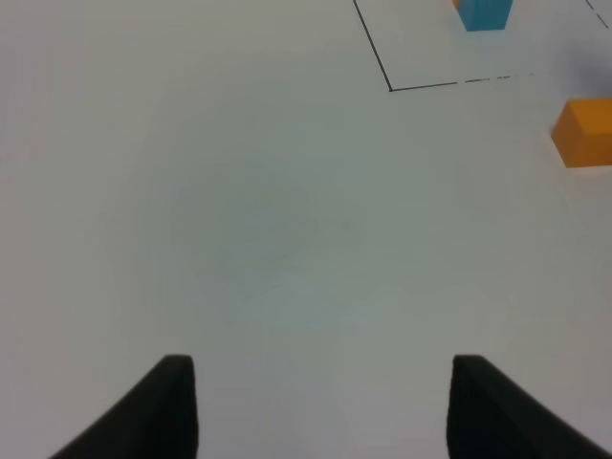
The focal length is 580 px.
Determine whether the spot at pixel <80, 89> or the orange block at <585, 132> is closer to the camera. The orange block at <585, 132>
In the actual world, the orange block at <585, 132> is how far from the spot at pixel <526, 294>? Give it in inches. Roughly 4.8 in
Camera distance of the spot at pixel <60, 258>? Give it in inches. Roughly 13.2 in
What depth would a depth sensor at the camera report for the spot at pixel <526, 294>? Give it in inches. Roughly 12.5 in
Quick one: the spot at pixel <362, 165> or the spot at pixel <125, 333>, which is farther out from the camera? The spot at pixel <362, 165>
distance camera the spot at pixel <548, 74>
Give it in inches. Roughly 17.7 in
